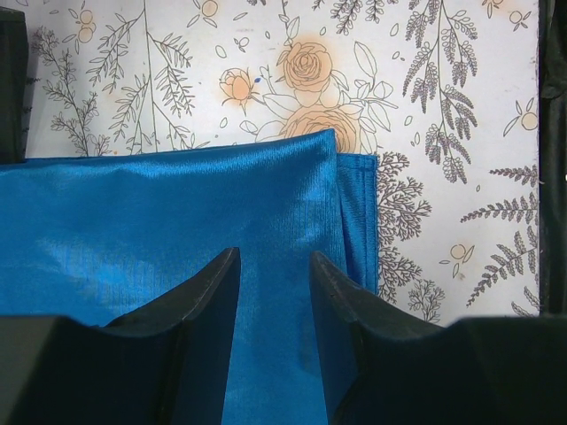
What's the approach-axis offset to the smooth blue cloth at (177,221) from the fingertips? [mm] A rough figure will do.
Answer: Roughly 36 millimeters.
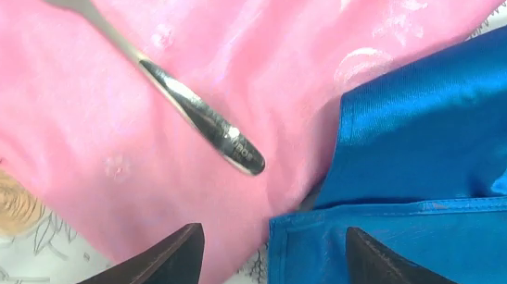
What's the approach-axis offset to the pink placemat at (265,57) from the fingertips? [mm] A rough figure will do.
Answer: Roughly 72 millimeters.
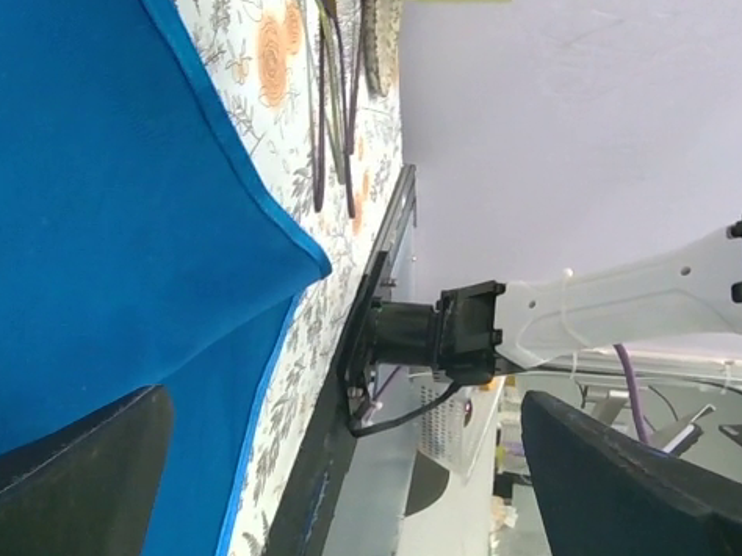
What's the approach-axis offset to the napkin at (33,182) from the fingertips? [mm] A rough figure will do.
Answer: Roughly 49 millimeters.
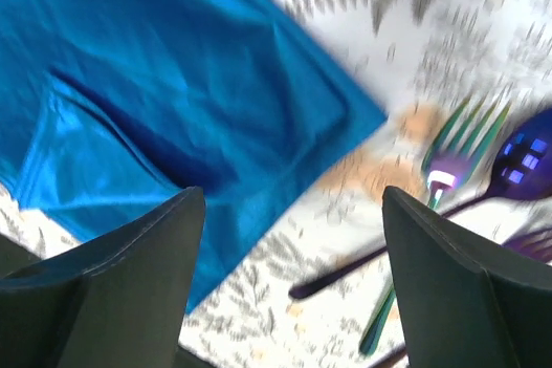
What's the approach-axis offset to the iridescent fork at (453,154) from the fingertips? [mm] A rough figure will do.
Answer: Roughly 47 millimeters.
